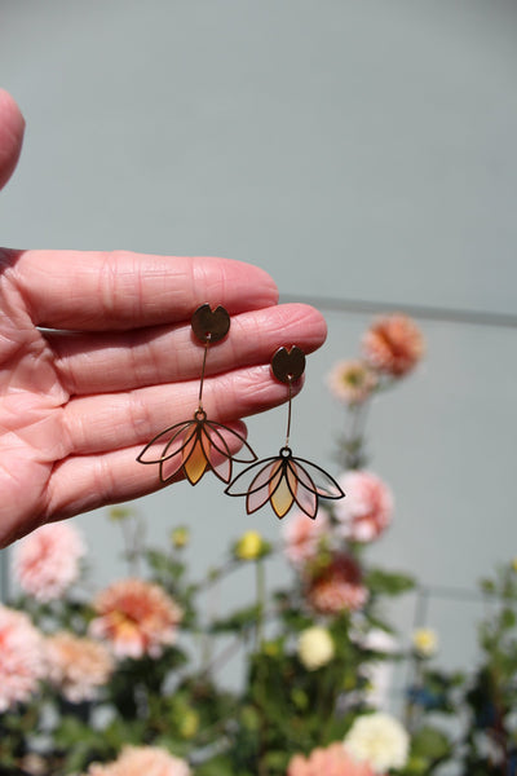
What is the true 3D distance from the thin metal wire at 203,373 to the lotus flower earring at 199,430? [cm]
1.5 centimeters
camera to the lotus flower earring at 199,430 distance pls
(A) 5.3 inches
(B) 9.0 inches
B
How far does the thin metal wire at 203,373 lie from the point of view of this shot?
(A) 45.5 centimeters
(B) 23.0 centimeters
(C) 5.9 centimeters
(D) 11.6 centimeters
B
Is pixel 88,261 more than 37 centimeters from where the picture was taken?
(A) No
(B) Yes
A
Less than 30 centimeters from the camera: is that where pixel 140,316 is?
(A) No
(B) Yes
B
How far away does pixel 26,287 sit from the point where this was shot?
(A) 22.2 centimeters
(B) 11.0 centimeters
A
